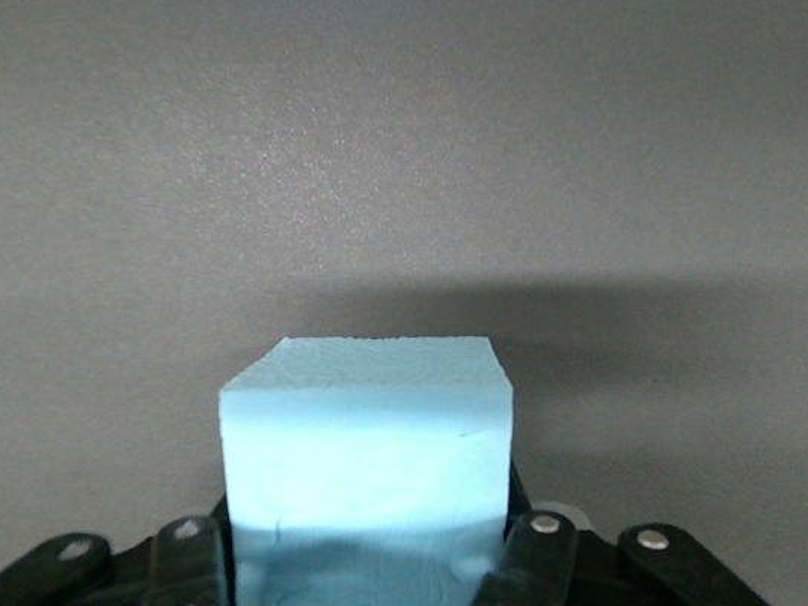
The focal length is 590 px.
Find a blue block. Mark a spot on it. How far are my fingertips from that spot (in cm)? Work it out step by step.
Where the fingertips would meet: pixel (384, 498), depth ≈ 16.4 cm
Blue block: pixel (367, 445), depth ≈ 11.1 cm
Ahead = object depth - fingertip depth = 11.1 - 16.4 = -5.3 cm
Right of the fingertips ≈ 0.0 cm
Down from the fingertips ≈ -3.0 cm
Distance = sqrt(ahead^2 + right^2 + down^2) = sqrt((-5.3)^2 + 0.0^2 + (-3.0)^2) = 6.1 cm
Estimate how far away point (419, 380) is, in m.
0.12
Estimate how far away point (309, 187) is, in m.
0.17
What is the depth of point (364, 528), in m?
0.11
